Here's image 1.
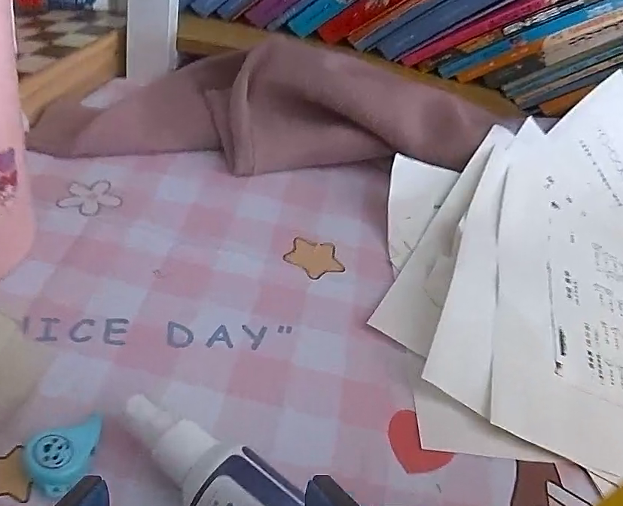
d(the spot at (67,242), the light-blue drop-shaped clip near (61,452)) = 140 mm
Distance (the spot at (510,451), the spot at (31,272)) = 260 mm
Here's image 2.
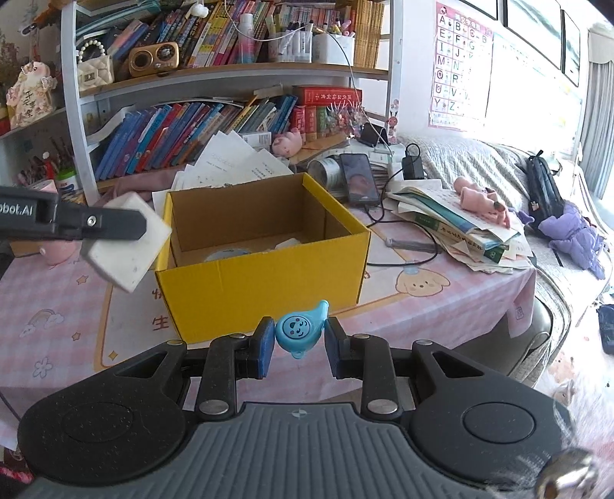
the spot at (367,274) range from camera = 444 mm
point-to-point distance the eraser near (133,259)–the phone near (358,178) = 591 mm
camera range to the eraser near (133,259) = 156 mm
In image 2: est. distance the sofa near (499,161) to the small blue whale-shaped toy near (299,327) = 1584 mm
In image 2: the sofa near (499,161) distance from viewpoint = 1174 mm
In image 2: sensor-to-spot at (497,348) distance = 599 mm
